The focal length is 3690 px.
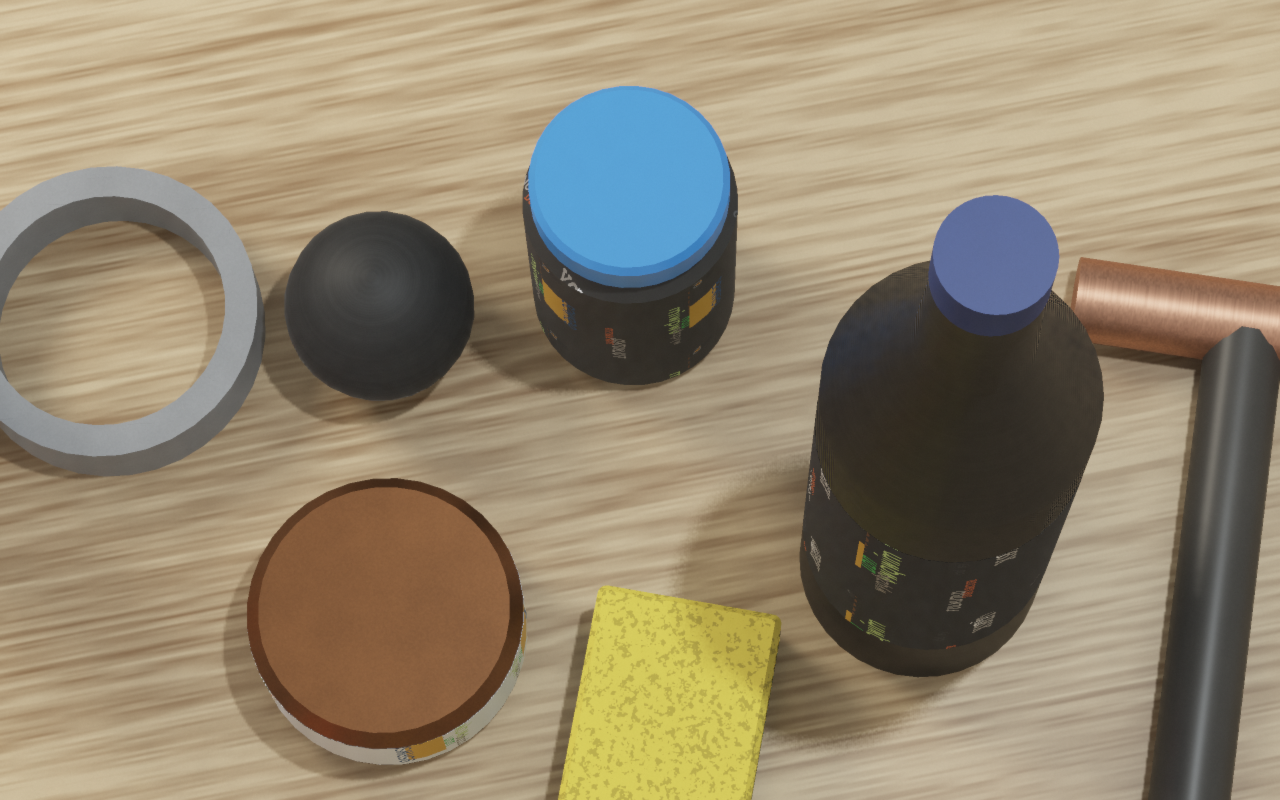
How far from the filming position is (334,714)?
1.116 m

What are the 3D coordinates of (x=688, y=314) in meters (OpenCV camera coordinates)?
(0.015, -0.026, 1.120)

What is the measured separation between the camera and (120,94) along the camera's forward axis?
1.211 m

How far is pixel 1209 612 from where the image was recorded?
1.132 m

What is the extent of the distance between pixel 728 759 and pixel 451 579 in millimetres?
101

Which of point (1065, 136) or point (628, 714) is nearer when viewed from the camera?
point (628, 714)

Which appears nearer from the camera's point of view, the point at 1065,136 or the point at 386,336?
the point at 386,336

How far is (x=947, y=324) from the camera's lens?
2.934ft

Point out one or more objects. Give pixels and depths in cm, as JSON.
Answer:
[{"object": "bottle", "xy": [948, 446], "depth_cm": 94.9}]

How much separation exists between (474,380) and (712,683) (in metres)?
0.132

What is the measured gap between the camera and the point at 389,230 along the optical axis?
44.87 inches

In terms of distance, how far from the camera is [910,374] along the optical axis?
94.0cm

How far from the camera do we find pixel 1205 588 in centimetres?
113.4

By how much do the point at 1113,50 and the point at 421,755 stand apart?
32.5 centimetres

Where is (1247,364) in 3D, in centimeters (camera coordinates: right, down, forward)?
(19.0, -1.1, 115.4)

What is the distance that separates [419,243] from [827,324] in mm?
139

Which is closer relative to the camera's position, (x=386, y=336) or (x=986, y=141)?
(x=386, y=336)

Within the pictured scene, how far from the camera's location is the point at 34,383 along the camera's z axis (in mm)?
1184
